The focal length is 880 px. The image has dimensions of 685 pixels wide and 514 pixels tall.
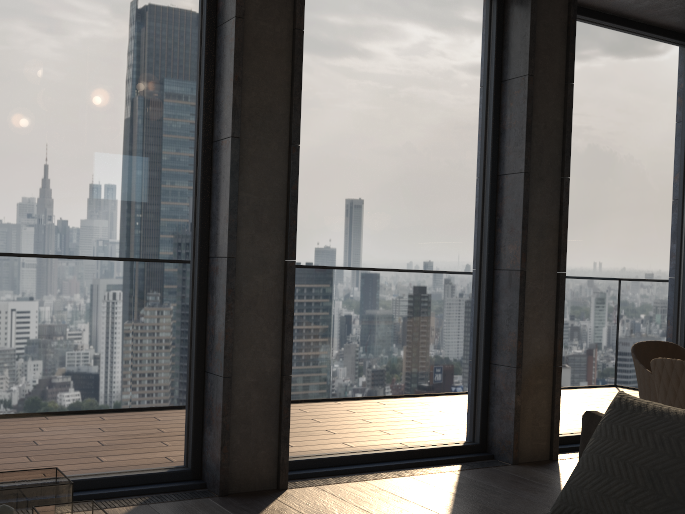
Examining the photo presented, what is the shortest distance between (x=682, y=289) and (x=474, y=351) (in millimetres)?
1999

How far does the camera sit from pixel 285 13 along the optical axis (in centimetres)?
464

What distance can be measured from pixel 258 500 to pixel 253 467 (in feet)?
0.72

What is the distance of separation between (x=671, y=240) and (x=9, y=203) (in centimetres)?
460

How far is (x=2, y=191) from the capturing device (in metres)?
4.22

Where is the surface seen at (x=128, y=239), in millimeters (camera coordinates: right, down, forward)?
(-1075, -86, 4510)

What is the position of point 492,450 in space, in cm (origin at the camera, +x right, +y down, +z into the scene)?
(95, 123, 553)

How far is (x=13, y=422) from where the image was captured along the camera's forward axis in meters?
4.24

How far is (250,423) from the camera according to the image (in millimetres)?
4544

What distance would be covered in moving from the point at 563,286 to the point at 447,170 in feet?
3.44

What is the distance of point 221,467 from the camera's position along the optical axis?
4433mm

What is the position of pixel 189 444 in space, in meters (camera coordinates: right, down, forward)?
(-0.80, 0.99, 4.65)

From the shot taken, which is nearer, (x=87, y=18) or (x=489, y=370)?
(x=87, y=18)

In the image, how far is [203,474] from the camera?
4626 millimetres

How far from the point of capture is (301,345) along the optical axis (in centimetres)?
499

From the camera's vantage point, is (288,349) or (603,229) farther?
(603,229)

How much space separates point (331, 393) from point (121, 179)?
1674 mm

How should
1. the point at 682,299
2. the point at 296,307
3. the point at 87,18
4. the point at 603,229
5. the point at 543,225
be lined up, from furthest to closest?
the point at 682,299 → the point at 603,229 → the point at 543,225 → the point at 296,307 → the point at 87,18

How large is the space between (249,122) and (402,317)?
1547 mm

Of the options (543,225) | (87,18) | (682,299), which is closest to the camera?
(87,18)

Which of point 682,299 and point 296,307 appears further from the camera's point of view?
point 682,299

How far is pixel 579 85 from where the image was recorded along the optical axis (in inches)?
237

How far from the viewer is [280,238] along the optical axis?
462cm
